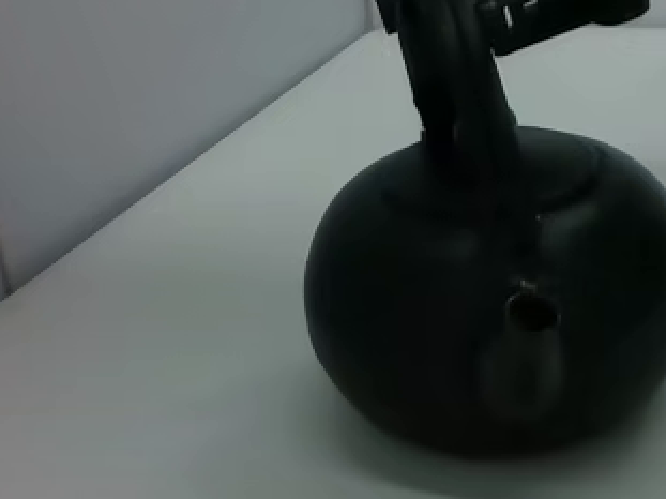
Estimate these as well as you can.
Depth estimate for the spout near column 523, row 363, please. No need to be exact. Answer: 38 cm
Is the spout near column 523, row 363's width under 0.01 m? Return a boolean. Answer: false
